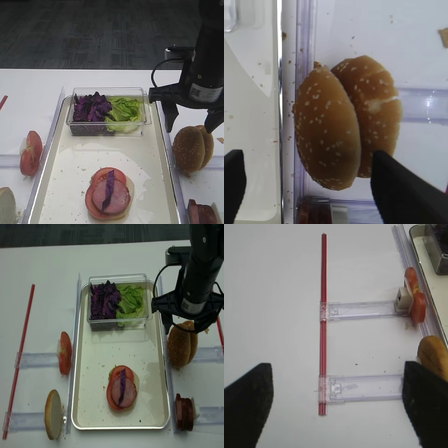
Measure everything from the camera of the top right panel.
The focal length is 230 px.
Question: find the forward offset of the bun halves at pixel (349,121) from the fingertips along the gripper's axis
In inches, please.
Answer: 0.7 in

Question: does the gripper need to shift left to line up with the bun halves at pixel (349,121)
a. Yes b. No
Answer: b.

